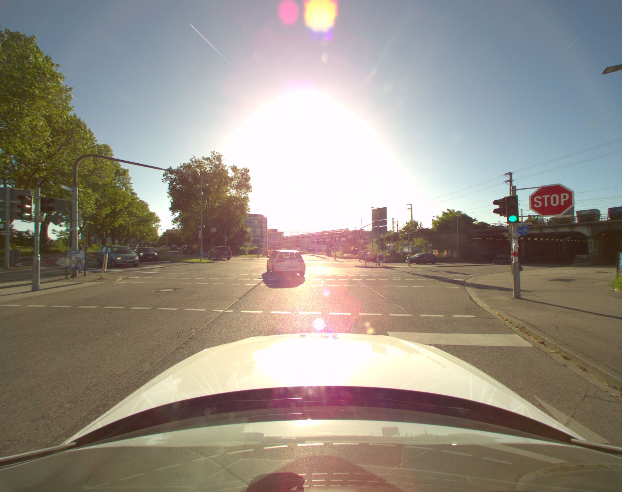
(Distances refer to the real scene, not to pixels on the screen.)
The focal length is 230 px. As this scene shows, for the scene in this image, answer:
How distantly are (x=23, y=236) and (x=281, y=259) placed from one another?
207 ft

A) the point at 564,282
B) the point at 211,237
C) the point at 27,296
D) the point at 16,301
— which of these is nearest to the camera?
the point at 16,301

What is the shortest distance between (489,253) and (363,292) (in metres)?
50.1

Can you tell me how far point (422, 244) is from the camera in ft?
155

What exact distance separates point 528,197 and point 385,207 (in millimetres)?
16322

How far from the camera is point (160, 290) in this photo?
8.25m

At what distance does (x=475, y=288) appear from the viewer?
931 cm

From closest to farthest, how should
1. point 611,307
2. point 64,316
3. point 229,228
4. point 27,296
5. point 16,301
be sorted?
point 64,316
point 611,307
point 16,301
point 27,296
point 229,228

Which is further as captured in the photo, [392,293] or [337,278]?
[337,278]

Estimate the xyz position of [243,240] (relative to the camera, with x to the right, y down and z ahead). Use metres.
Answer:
(-16.29, -0.92, 52.56)

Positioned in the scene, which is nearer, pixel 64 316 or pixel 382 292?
pixel 64 316

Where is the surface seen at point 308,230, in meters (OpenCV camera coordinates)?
(-1.54, -3.02, 51.51)

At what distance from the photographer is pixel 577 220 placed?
3144cm

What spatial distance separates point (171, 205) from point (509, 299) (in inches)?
2204

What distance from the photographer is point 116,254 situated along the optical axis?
701 inches

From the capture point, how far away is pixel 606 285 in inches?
340

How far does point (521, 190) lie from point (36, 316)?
12.9m

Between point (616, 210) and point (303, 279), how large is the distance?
43533mm

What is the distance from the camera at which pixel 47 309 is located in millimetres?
5656

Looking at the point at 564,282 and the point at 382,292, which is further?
the point at 564,282

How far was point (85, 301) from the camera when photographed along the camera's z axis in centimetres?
658

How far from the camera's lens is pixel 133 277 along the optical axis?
11785 millimetres

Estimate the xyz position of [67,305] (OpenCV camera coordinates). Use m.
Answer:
(-6.47, 1.56, 6.07)
